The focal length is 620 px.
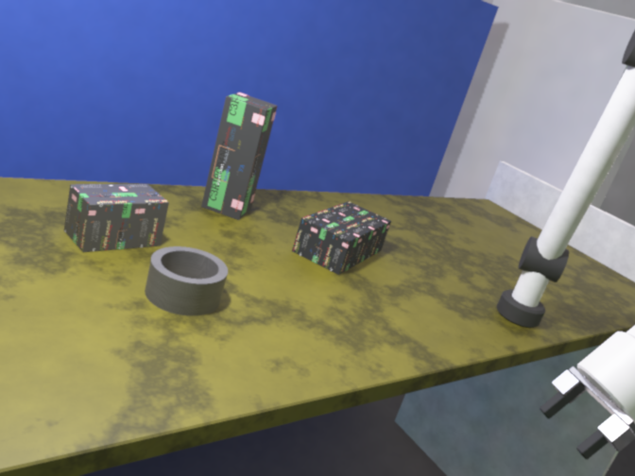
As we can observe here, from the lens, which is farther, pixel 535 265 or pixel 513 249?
pixel 513 249

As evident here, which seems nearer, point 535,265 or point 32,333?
point 32,333

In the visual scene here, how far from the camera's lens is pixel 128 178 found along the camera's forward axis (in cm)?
139.6

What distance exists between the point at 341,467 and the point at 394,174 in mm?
901

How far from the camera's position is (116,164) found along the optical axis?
4.480 ft

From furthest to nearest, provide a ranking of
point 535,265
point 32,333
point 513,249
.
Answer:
1. point 513,249
2. point 535,265
3. point 32,333

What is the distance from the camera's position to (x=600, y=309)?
4.028 feet

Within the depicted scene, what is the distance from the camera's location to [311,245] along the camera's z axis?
104.5 cm

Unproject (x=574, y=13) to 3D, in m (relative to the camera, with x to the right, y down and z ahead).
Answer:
(0.767, -0.669, 1.804)

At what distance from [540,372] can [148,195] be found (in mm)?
1219

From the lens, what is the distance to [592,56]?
1.762m

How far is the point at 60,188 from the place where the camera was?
1.040m

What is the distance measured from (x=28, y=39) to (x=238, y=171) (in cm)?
46.9

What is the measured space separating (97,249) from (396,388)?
458 mm

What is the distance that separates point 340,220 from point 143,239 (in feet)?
1.118

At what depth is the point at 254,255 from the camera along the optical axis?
101.1 centimetres

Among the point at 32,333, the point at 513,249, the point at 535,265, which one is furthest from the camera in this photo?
the point at 513,249

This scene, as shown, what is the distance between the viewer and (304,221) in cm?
104.1

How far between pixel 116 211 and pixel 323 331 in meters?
0.335

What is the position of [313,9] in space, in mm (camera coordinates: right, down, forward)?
(-10, -539, 1453)

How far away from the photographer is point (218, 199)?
44.19 inches

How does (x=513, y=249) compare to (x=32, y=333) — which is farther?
(x=513, y=249)

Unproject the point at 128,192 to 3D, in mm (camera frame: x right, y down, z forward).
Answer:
(-276, -67, 914)
